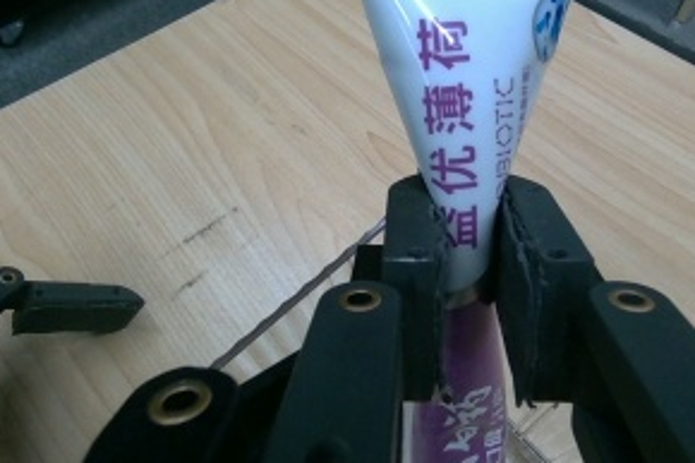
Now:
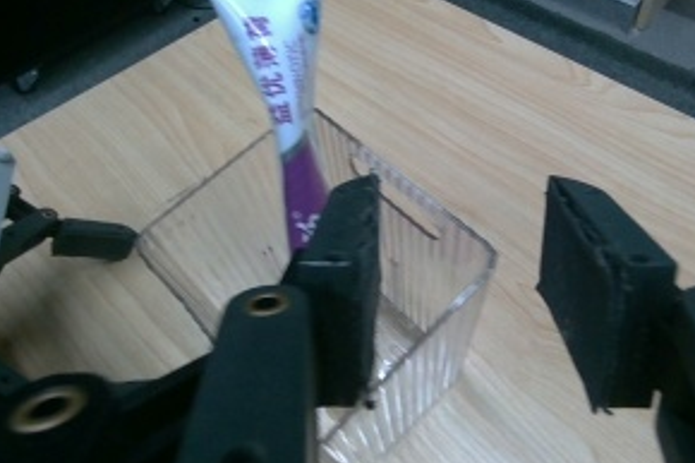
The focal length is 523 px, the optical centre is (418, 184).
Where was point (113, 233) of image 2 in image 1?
[106, 301]
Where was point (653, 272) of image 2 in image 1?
on the gripper
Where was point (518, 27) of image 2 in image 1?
hidden
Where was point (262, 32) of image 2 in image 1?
[452, 54]
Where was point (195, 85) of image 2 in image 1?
[221, 73]
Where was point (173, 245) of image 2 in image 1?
hidden
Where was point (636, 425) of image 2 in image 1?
out of view
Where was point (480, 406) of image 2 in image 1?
out of view
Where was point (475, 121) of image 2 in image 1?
[595, 149]
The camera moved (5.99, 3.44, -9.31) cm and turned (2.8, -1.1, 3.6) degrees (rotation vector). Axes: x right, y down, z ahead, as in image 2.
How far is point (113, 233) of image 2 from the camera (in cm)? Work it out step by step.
Match in image 1: (106, 301)
Lens distortion: small
Without the rotation = (106, 301) rotated by (-2.8, 1.1, -3.6) degrees = (124, 346)
Disparity in y = 346 - 233 = 113 px
Pixels from centre = 346 - 184 = 162 px
Depth = (focal length * move down - pixels from centre * move ahead) / disparity = (523 * 3.44 - 162 * (-9.31)) / 113 = (1799.12 - (-1508.22)) / 113 = 3307.34 / 113 = 29.3 cm
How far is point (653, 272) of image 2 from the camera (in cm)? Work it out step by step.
Match in image 1: it moves with the camera, so can't triangulate
Depth: about 7.0 cm
